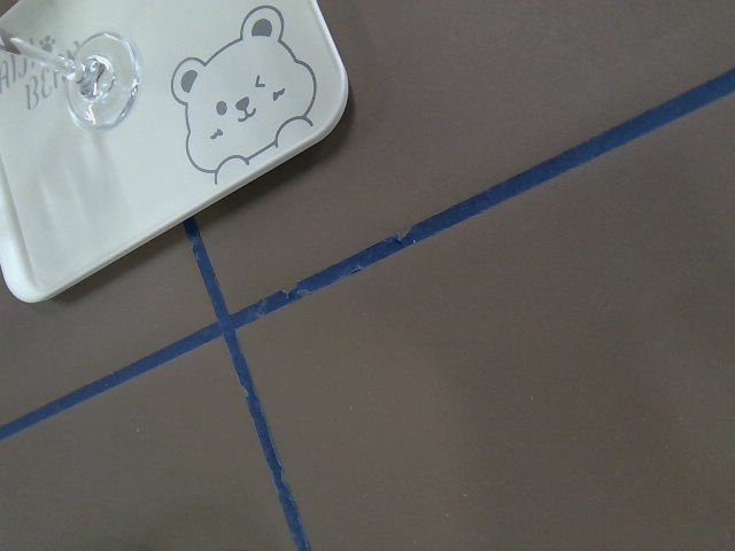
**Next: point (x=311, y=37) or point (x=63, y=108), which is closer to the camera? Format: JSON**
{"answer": "point (x=311, y=37)"}

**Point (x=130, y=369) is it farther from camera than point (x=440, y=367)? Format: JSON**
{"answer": true}

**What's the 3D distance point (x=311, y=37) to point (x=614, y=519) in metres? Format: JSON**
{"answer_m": 0.317}

